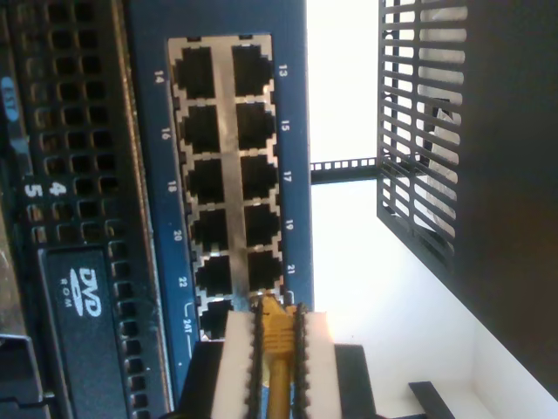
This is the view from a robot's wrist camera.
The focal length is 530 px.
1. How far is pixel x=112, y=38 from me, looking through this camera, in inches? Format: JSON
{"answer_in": 4.7}
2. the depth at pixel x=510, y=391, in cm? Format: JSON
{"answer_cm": 247.1}
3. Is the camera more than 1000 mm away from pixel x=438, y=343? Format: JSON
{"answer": true}
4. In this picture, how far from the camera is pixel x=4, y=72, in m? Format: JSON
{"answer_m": 0.114}
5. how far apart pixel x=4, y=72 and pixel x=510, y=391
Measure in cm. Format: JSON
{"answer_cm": 274.5}
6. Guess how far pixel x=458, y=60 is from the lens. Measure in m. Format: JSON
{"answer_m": 0.371}
